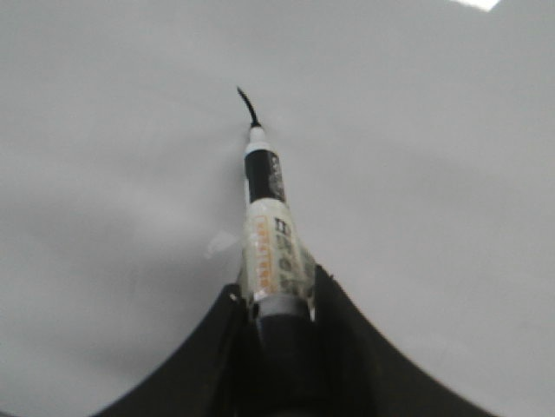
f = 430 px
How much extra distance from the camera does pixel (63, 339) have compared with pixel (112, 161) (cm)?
6.8 centimeters

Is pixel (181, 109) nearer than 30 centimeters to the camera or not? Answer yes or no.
yes

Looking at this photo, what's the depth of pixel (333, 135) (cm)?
18.6 centimeters

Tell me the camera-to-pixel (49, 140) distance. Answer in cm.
20.9 centimeters

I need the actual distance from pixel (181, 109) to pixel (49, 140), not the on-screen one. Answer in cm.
7.1 centimeters

